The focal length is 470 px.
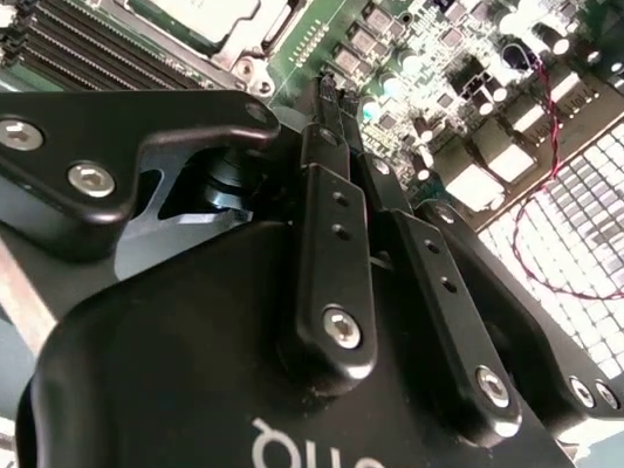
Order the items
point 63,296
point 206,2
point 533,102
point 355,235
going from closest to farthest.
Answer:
point 63,296 → point 355,235 → point 206,2 → point 533,102

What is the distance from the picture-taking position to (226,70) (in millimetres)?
198

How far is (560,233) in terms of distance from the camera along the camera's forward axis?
0.615 ft

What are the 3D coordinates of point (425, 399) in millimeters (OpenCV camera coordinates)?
(19, 28, 79)

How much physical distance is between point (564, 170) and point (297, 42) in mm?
125

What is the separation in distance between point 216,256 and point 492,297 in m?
0.07

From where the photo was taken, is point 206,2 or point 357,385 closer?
point 357,385

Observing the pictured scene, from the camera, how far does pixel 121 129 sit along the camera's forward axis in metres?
0.09

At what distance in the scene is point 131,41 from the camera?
0.636ft

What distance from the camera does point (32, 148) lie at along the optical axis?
7.3 centimetres

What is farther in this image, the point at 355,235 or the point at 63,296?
the point at 355,235

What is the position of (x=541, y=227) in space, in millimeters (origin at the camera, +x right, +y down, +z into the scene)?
(94, -3, 196)

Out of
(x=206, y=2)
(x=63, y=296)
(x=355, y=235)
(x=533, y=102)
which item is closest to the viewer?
(x=63, y=296)

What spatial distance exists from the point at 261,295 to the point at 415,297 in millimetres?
32

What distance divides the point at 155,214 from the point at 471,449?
0.08 meters

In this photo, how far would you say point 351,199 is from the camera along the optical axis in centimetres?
10.6

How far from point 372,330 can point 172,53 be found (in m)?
0.17

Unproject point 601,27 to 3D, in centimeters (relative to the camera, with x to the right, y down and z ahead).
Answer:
(12.1, -8.7, 19.7)

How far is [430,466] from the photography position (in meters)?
0.07

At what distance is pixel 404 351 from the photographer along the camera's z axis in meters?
0.09

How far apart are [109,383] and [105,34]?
183 mm

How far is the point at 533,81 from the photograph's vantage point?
0.21 metres

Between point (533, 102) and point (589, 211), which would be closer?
point (589, 211)
